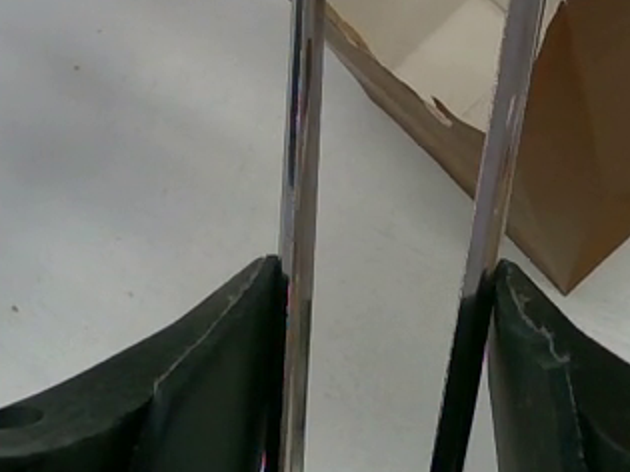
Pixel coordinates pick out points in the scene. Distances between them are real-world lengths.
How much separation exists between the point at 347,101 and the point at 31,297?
29.6 centimetres

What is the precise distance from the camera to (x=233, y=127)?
61.6 cm

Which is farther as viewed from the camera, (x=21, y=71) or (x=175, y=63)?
(x=21, y=71)

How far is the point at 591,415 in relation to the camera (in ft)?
0.249

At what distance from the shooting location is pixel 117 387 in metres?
0.091

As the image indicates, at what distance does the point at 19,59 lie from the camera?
72.5 cm

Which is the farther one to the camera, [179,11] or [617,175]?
[179,11]

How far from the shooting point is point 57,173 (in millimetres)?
675

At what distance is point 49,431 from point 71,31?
691 mm

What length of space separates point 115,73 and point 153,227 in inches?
5.77

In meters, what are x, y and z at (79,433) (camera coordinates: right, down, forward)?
(-0.020, 0.017, 0.072)

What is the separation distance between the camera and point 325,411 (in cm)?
53.4

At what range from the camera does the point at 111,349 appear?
61.2cm

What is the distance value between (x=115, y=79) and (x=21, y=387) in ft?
0.838

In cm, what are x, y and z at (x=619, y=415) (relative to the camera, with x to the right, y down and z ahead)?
(3.0, 1.8, 7.5)

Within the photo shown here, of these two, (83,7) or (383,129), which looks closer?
(383,129)

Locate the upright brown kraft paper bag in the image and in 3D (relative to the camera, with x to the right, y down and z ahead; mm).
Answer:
[619,99], at (128, -58, 316)

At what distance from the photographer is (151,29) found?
2.207ft
